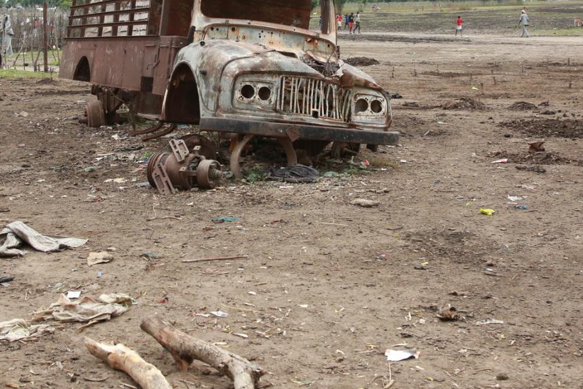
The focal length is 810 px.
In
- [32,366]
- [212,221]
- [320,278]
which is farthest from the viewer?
[212,221]

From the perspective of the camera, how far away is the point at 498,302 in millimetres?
5005

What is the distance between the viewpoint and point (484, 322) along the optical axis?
15.4ft

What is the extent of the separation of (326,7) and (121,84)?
290 centimetres

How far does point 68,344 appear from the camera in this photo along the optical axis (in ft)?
13.8

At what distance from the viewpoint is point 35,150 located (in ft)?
34.4

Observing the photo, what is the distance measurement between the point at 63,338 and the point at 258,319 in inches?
42.4

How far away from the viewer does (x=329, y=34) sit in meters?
9.65

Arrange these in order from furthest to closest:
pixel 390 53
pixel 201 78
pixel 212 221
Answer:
pixel 390 53
pixel 201 78
pixel 212 221

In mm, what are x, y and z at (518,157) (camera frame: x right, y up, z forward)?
(2700, 439, 9715)

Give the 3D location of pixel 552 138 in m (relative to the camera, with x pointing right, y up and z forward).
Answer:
(3.61, 0.78, 11.27)

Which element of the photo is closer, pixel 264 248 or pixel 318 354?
pixel 318 354

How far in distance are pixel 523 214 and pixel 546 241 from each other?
2.80 ft

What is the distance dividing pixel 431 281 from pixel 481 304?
479 millimetres

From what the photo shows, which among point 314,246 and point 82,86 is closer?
point 314,246

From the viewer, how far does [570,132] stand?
11.5 m

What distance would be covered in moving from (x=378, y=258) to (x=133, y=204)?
8.50ft

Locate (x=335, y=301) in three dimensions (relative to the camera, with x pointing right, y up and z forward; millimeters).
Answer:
(264, -651, 4957)

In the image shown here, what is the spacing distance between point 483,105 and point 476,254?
29.6 feet

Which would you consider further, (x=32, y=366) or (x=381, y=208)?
(x=381, y=208)

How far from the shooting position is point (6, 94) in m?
17.7

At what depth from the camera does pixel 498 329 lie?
15.0ft

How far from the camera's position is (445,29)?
141ft
